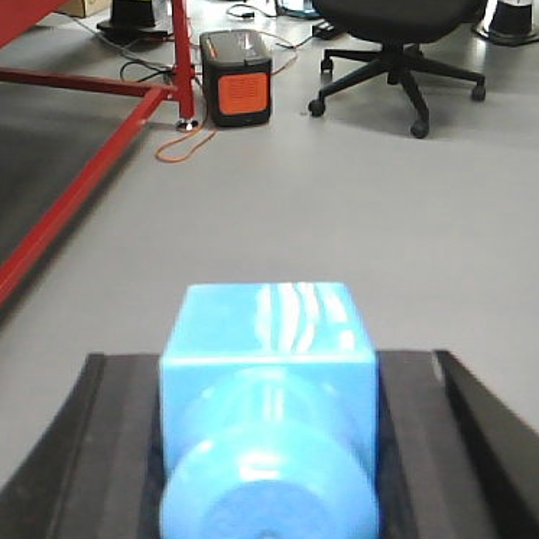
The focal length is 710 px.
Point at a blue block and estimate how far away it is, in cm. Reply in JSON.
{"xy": [268, 364], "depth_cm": 9.4}
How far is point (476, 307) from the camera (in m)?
1.680
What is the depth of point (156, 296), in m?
1.733
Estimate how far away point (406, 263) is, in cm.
181.3
